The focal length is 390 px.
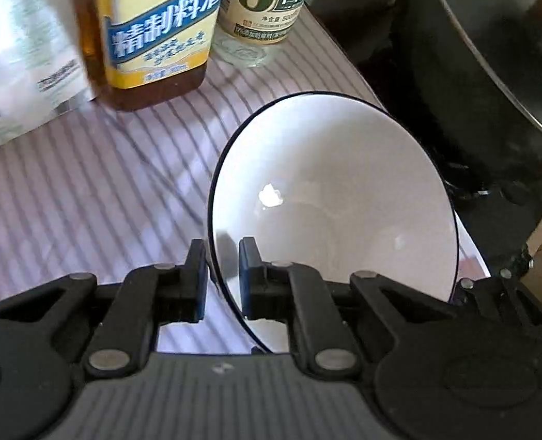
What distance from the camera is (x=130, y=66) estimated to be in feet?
0.666

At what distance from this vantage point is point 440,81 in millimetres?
284

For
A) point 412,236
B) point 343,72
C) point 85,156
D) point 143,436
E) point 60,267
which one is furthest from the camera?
point 343,72

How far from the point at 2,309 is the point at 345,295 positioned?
0.083m

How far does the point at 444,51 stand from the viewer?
0.265m

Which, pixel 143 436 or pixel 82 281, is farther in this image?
pixel 82 281

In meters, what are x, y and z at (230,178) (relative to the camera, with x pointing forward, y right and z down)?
(0.159, -0.017, -0.017)

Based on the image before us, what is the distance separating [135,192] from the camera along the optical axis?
0.239 metres

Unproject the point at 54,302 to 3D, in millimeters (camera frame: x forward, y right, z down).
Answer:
(80, -51, 22)

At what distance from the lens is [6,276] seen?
0.650 feet

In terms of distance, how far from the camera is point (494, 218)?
0.407 meters

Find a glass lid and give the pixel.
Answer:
(514,57)

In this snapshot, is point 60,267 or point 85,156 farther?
point 85,156

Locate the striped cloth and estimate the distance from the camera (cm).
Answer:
[71, 201], 22.4 cm

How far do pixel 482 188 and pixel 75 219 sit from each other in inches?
15.13

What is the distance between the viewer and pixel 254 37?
255 mm

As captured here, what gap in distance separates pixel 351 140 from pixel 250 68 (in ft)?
0.485

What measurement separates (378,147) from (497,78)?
14.4 cm

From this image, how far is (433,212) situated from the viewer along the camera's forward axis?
0.173 m
